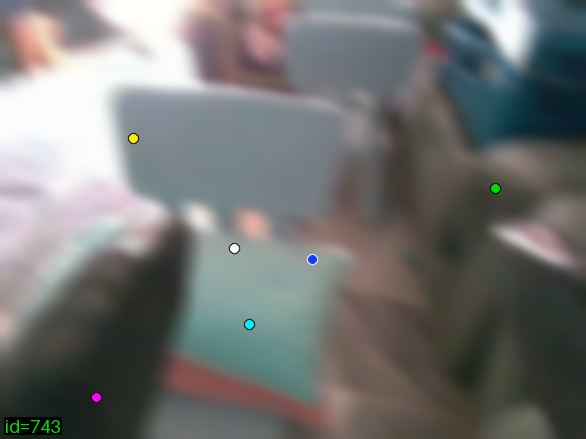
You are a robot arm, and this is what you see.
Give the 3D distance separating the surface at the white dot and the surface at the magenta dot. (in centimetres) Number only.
62.5

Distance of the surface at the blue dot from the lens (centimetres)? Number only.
68.2

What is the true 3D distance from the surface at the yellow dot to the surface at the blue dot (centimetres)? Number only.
34.5

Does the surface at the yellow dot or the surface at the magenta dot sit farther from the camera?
surface at the yellow dot

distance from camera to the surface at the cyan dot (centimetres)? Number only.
57.8

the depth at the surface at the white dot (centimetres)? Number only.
68.7

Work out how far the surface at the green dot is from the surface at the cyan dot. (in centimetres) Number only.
46.6

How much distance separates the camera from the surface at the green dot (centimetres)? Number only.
75.3

